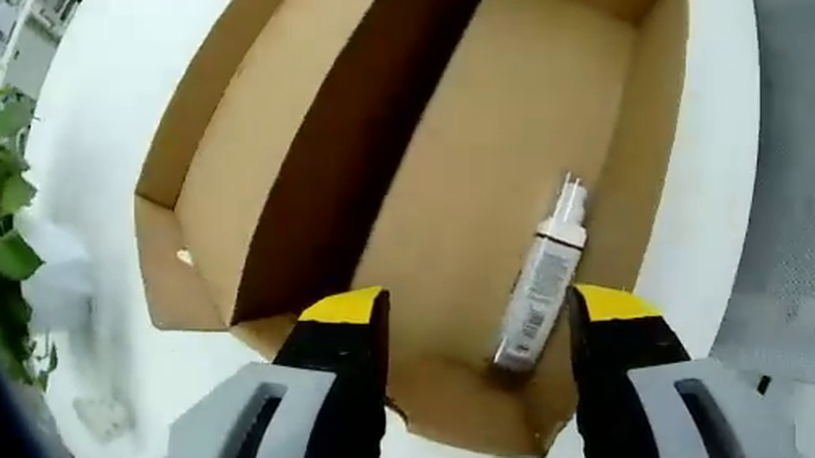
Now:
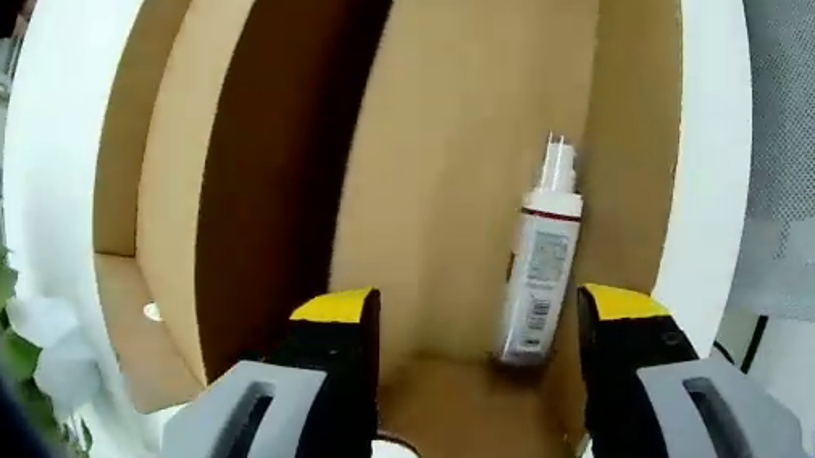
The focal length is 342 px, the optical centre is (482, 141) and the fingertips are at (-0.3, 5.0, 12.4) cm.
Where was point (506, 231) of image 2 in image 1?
[519, 250]
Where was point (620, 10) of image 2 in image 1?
[641, 80]
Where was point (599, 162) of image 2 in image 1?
[605, 204]
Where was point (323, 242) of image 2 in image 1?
[360, 233]
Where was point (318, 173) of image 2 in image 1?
[371, 174]
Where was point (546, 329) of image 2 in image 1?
[537, 339]
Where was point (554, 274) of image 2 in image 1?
[552, 291]
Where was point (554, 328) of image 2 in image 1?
[545, 339]
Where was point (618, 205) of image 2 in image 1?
[615, 235]
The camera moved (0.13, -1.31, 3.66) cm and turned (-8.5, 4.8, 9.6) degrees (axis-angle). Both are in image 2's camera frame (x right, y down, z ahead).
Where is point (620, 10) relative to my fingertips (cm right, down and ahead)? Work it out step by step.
In image 1: (641, 80)
Lens distortion: large, but it has little effect on this depth
Corrected for the turn = (641, 80) rotated by (8.5, -4.8, -9.6) degrees = (597, 5)
Disparity in x = 597 - 620 = -23 px
Pixels from centre = 597 - 482 = 115 px
Depth = (focal length * move right - pixels from centre * move ahead) / disparity = (342 * 0.13 - 115 * 3.66) / (-23) = (44.46 - 420.9) / (-23) = -376.44 / (-23) = 16.4 cm
Right of the camera: about 7.4 cm
Down from the camera: about -7.0 cm
From the fingertips = (right, down, depth) - fingertips = (7.4, -7.0, 16.4) - (-0.3, 5.0, 12.4) = (7.7, -12.0, 4.0) cm
If I closed now, would that point be between the fingertips? no
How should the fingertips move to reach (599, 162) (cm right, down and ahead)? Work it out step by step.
In image 1: (605, 204)
Lens distortion: too large to triangulate
Depth by eye: about 16.1 cm
Right of the camera: about 5.8 cm
Down from the camera: about 1.0 cm
From the fingertips = (right, down, depth) - fingertips = (5.8, 1.0, 16.1) - (-0.3, 5.0, 12.4) = (6.1, -4.0, 3.7) cm
If I closed now, would that point be between the fingertips? no
